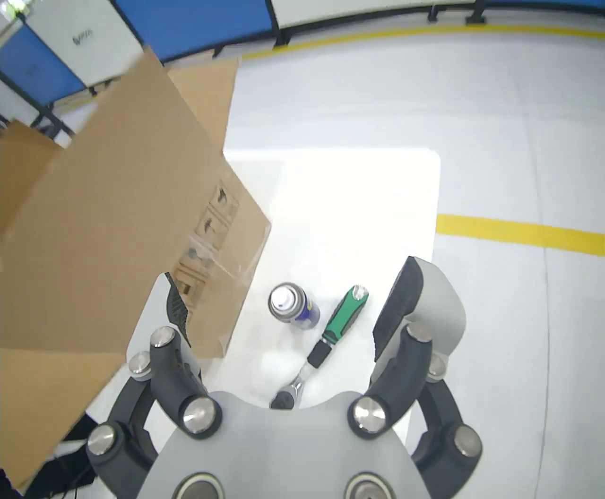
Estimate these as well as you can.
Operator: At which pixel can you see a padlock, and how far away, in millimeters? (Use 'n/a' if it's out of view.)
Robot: n/a
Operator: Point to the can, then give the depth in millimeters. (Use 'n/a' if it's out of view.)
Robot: (293, 305), 237 millimeters
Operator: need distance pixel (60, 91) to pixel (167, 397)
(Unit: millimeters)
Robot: approximately 4851 millimeters
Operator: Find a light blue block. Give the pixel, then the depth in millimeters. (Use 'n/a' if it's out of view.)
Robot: n/a
